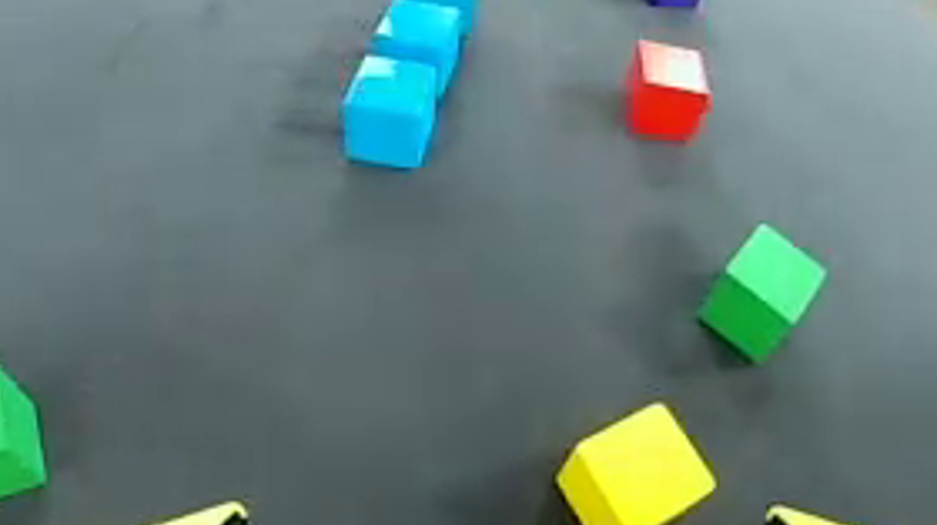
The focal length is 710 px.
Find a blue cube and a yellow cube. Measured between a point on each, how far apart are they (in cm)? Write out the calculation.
Blue cube: at (393, 95), depth ≈ 25.8 cm
Yellow cube: at (630, 473), depth ≈ 18.3 cm
Offset across the image ≈ 14.2 cm
Depth offset = 25.8 − 18.3 = 7.5 cm
Straight-line distance = √(offset across the image² + depth offset²) = √(14.2² + 7.5²) = 16.1 cm
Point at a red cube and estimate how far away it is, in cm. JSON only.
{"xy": [667, 81], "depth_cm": 28.3}
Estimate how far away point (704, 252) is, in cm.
27.0
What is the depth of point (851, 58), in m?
0.373
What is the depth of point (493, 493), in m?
0.205
